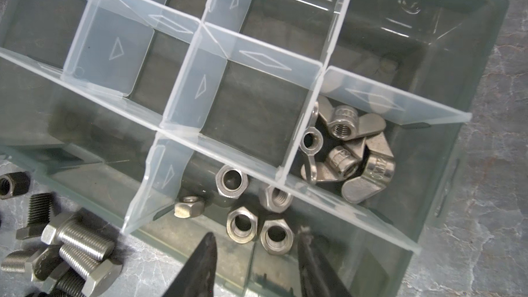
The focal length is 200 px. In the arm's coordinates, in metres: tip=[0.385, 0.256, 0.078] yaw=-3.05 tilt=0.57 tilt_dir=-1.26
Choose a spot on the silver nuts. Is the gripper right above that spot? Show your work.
Silver nuts: pixel (242, 224)
Spot straight below the gripper: (265, 208)
Offset right in the image ≈ -0.018 m
Offset up in the image ≈ -0.011 m
Image right, in the arm's axes = (cos(yaw), sin(yaw)) = (cos(-3.05), sin(-3.05)) = (-0.996, -0.091)
Image up, in the arm's axes = (-sin(yaw), cos(yaw)) = (0.091, -0.996)
Move = offset right · image right + offset up · image up = -0.018 · (-0.996, -0.091) + (-0.011) · (0.091, -0.996) = (0.017, 0.013) m
Target = tip + move = (0.385, 0.256) + (0.017, 0.013) = (0.402, 0.269) m
Distance to move = √(0.017² + 0.013²) = 0.021 m
Lined up (within 0.02 m)? 0.021 ≥ 0.02, so no
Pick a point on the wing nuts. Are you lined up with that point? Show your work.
Wing nuts: pixel (347, 151)
Spot straight below the gripper: (265, 208)
Offset right in the image ≈ 0.058 m
Offset up in the image ≈ 0.043 m
Image right, in the arm's axes = (cos(yaw), sin(yaw)) = (cos(-3.05), sin(-3.05)) = (-0.996, -0.091)
Image up, in the arm's axes = (-sin(yaw), cos(yaw)) = (0.091, -0.996)
Move = offset right · image right + offset up · image up = 0.058 · (-0.996, -0.091) + 0.043 · (0.091, -0.996) = (-0.054, -0.048) m
Target = tip + move = (0.385, 0.256) + (-0.054, -0.048) = (0.331, 0.208) m
Distance to move = √((-0.054)² + (-0.048)²) = 0.072 m
Lined up (within 0.02 m)? 0.072 ≥ 0.02, so no
